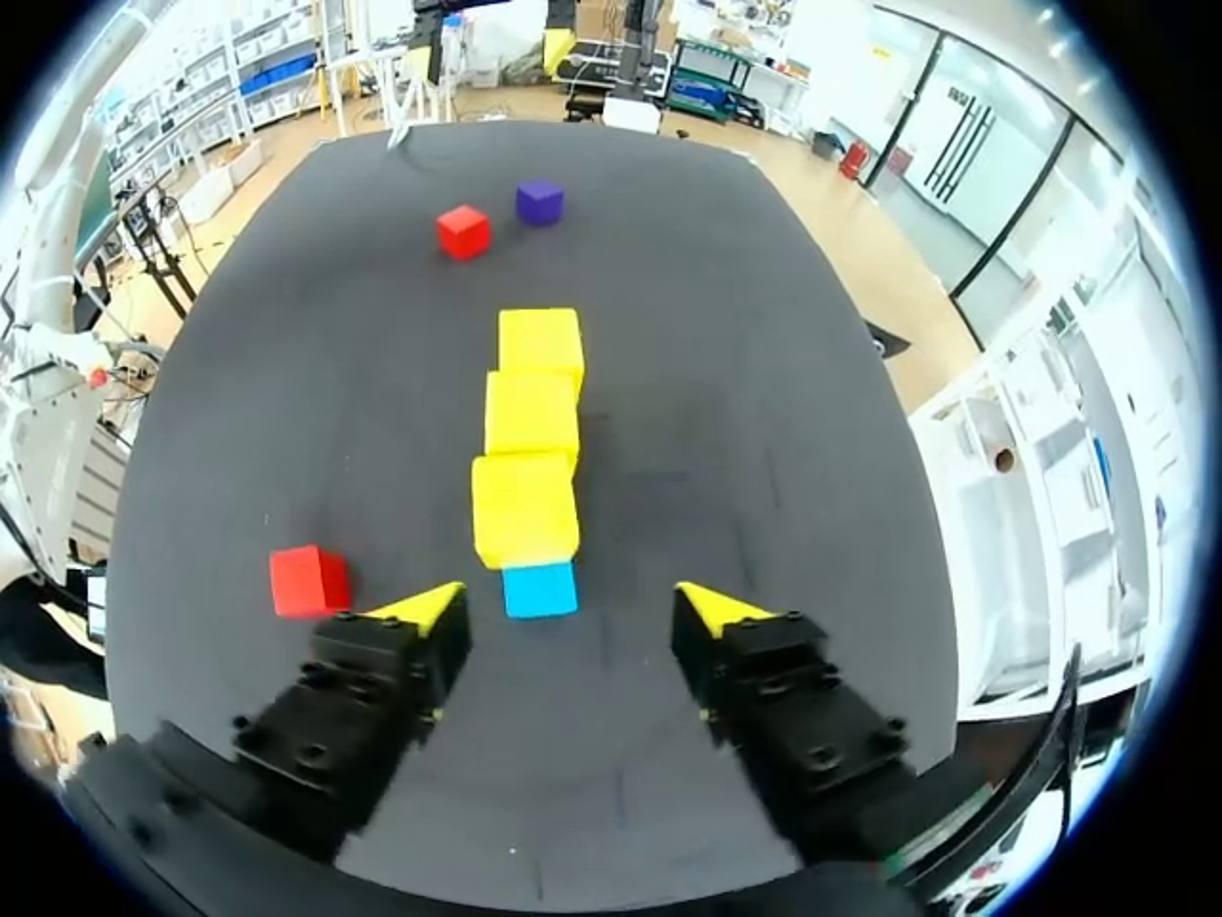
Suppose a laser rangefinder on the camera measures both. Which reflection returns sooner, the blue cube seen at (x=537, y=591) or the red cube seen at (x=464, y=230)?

the blue cube

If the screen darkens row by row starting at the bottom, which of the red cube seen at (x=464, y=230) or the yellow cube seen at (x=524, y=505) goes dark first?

the yellow cube

